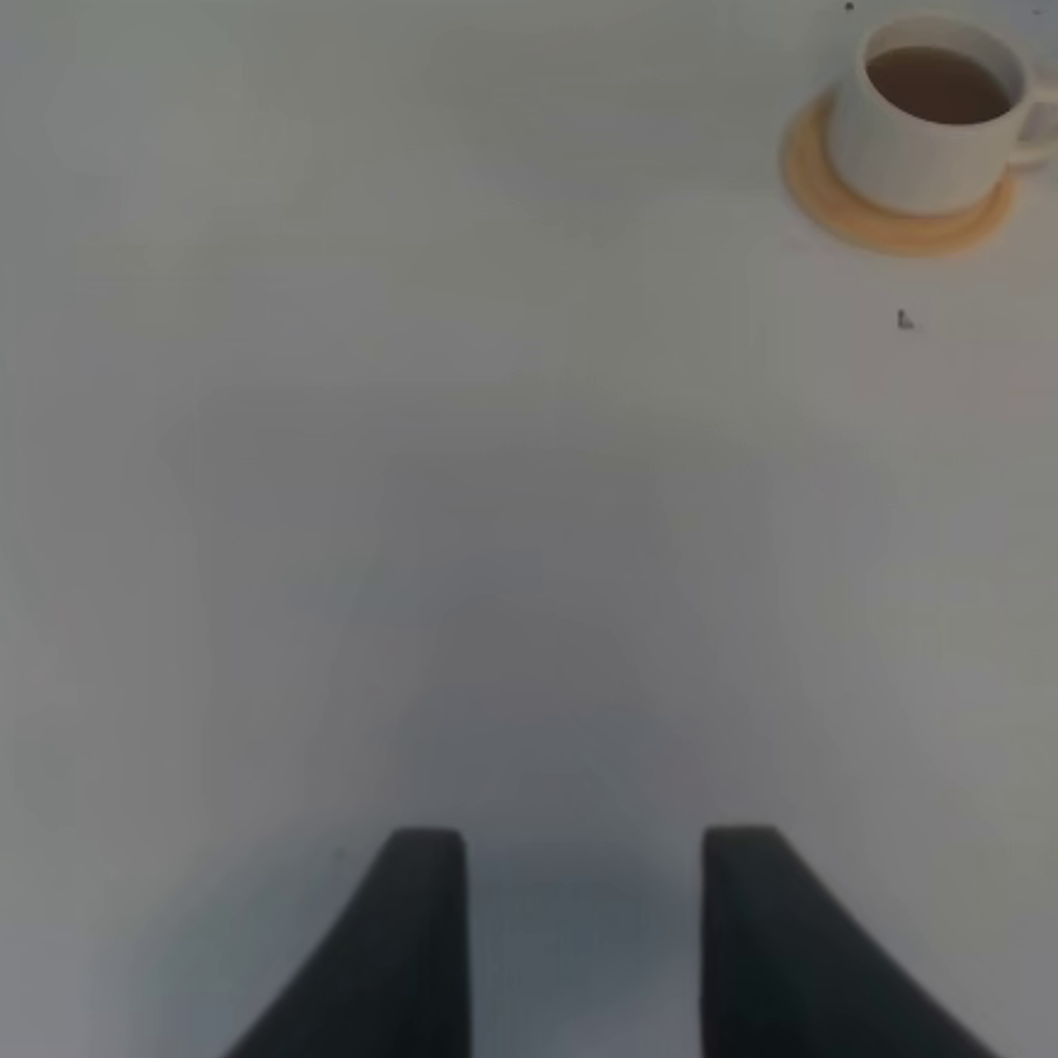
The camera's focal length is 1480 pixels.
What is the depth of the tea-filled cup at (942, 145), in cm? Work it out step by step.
Real size ≈ 5.9 cm
Edges: (909, 213), (998, 35)
Apparent size = √((998 − 909)² + (213 − 35)²) = 199 px
Depth = focal length × real size ÷ apparent size = 1480 × 5.9 ÷ 199 = 43.9 cm
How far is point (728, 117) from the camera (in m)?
0.494
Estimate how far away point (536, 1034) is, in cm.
33.6
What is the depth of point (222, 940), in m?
0.344
